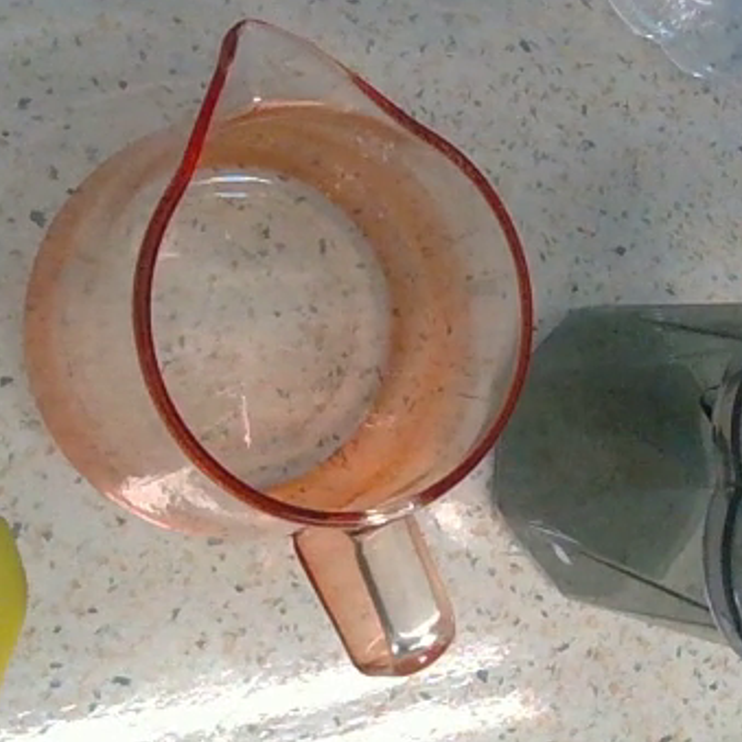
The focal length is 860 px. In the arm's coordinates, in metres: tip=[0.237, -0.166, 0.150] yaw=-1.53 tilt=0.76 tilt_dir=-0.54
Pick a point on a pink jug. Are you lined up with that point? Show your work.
Pink jug: at (276, 322)
Spot straight below the gripper: (290, 502)
Offset right in the picture ≈ 0.022 m
Offset up in the picture ≈ 0.035 m
Picture right, in the arm's axes = (cos(yaw), sin(yaw)) = (cos(-1.53), sin(-1.53)) = (0.041, -0.999)
Picture up, in the arm's axes = (-sin(yaw), cos(yaw)) = (0.999, 0.041)
Move = offset right * picture right + offset up * picture up = 0.022 * (0.041, -0.999) + 0.035 * (0.999, 0.041) = (0.036, -0.021) m
New position = tip + move = (0.237, -0.166) + (0.036, -0.021) = (0.273, -0.187) m
Distance to move = sqrt(0.036^2 + (-0.021)^2) = 0.042 m
Lined up (within 0.02 m)? 0.042 >= 0.02, so no
